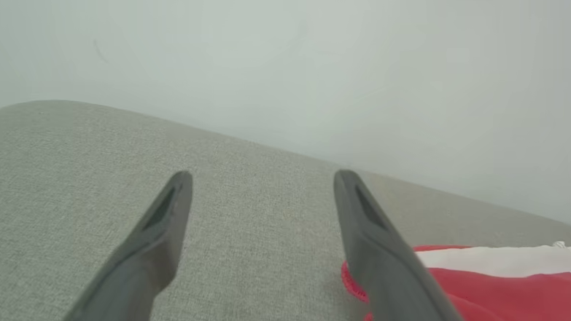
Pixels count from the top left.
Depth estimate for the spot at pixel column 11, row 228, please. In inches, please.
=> 9.0 inches
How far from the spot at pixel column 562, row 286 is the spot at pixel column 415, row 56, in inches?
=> 14.9 inches
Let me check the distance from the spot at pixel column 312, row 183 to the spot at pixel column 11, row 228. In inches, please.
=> 10.8 inches
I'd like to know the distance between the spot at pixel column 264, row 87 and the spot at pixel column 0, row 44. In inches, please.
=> 18.3 inches
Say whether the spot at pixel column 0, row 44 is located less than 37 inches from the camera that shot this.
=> Yep
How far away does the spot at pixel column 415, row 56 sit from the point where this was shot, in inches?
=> 22.4 inches
